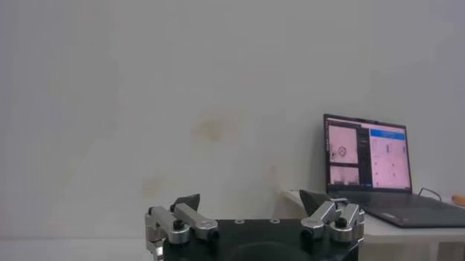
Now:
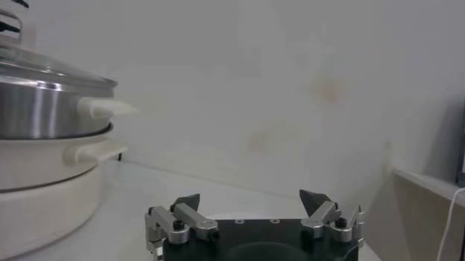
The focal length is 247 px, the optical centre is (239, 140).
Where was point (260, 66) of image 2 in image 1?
[140, 118]
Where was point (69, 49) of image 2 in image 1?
out of view
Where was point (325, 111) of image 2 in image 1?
[211, 151]
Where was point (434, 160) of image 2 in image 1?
[314, 177]
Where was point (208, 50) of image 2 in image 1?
[84, 109]
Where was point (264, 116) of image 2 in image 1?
[153, 165]
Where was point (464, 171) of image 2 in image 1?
[332, 182]
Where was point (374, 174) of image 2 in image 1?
[266, 199]
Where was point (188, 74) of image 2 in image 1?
[65, 136]
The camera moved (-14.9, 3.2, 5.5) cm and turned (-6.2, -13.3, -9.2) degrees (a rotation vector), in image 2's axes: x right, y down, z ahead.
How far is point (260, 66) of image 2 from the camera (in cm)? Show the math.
In image 1: (140, 118)
Lens distortion: small
With the camera's turn undone = (140, 118) rotated by (6.2, 13.3, 9.2) degrees = (207, 82)
Shift in x = 207 - 260 = -53 px
Pixels from centre = 207 - 239 = -32 px
Depth = (focal length * move right - pixels from centre * move ahead) / shift = (247 * (-14.9) - (-32) * 5.5) / (-53) = (-3680.3 - (-176)) / (-53) = -3504.3 / (-53) = 66.1 cm
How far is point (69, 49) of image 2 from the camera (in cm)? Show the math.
In image 1: out of view, so can't triangulate
Depth by eye ~ 64.2 cm
